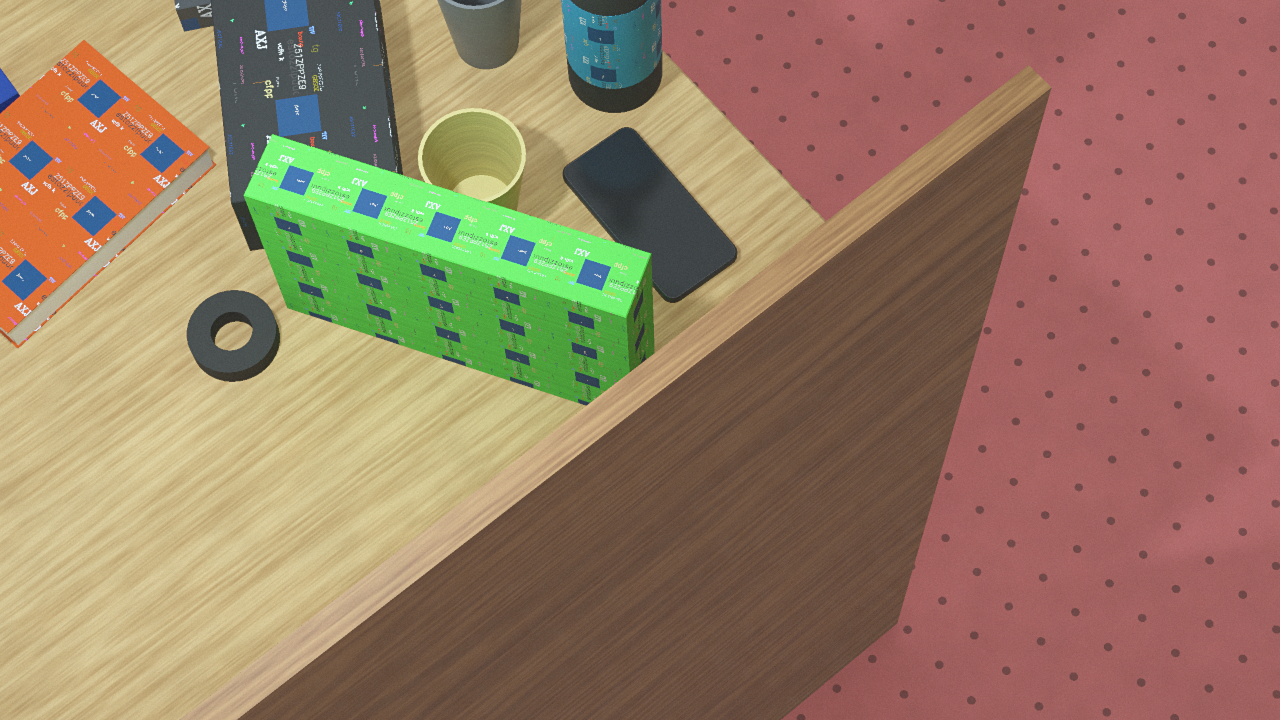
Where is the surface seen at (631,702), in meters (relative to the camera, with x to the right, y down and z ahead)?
(-0.007, 0.275, 1.913)

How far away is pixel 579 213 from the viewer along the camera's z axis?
6.123 feet

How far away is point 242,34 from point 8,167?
21.2 centimetres

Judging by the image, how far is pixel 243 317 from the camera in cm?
182.5

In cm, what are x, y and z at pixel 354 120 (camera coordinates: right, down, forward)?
(-21.6, -18.1, 180.5)

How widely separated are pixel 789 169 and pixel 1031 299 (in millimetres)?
308

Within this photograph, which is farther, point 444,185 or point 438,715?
point 444,185

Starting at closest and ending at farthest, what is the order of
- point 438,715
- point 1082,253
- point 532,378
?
1. point 438,715
2. point 532,378
3. point 1082,253

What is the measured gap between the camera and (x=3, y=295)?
1.815 meters

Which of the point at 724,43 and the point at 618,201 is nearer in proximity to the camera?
the point at 618,201

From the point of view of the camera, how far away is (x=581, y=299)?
1623mm

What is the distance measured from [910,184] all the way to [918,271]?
5.43 inches

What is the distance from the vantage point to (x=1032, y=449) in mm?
2554

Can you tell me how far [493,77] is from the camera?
1914 mm

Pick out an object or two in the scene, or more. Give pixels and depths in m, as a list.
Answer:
- box (302, 85): 1.818 m

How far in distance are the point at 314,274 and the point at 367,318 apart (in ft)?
0.213

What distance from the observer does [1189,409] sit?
8.425 ft

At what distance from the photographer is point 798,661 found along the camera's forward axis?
2269 mm
